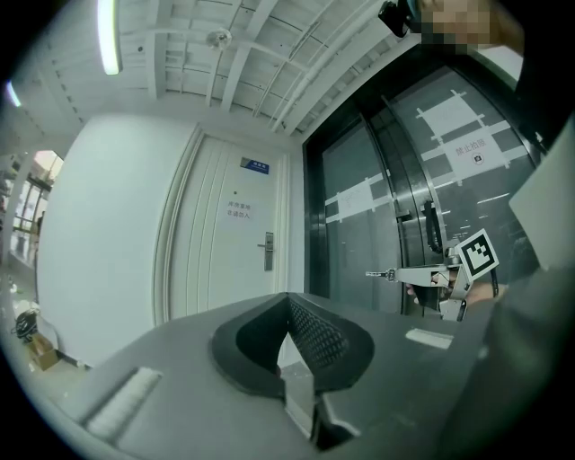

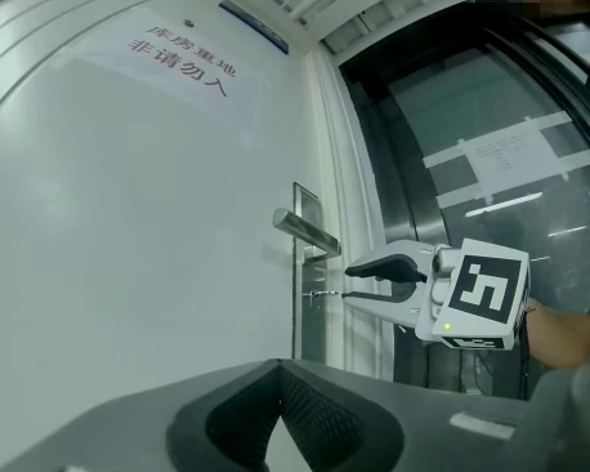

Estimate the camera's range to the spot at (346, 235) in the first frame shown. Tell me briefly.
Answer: Looks like 104.8 centimeters.
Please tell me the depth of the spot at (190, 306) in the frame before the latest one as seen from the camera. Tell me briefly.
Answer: Close to 77.5 centimeters.
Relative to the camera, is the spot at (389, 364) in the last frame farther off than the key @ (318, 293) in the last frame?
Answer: yes
